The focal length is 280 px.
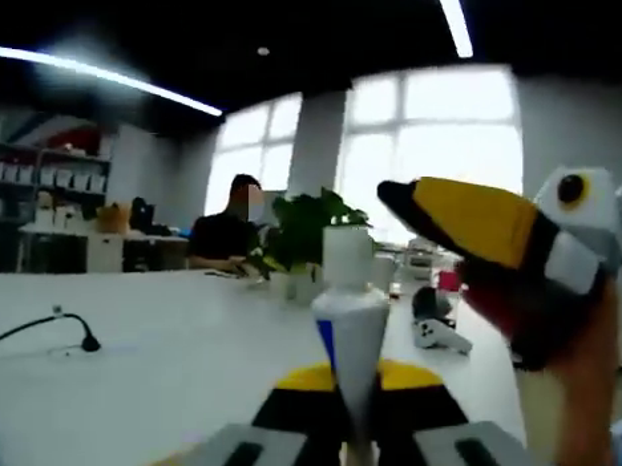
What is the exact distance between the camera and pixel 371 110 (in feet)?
8.699

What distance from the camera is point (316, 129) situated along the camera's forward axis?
2.999m

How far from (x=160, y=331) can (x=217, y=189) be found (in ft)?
12.463

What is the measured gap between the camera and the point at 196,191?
4.342m

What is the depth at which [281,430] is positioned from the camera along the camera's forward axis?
63mm

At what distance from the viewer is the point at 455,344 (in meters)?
0.487

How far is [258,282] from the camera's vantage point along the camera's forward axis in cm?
110.5

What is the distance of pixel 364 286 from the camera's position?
0.280ft

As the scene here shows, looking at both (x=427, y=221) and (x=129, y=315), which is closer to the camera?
(x=427, y=221)

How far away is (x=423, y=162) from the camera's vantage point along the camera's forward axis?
2.316 metres

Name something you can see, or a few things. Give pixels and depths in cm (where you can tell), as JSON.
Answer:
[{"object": "white table", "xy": [153, 360], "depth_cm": 35.9}, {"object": "black cable", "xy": [25, 327]}, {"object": "white toothpaste tube", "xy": [350, 320], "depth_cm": 8.1}, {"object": "person", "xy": [230, 230]}, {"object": "potted plant", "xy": [306, 230], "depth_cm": 86.9}]

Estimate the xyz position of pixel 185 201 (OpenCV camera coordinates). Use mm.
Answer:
(-2228, -553, 4520)

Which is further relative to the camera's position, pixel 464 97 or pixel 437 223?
pixel 464 97

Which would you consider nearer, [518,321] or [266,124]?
[518,321]

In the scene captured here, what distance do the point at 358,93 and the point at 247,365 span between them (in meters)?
2.988

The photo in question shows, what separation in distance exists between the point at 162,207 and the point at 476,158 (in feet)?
16.553

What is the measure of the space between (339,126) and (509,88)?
180.5cm

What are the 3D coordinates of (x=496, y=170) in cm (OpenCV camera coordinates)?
(153.7, -54.6, 191.9)
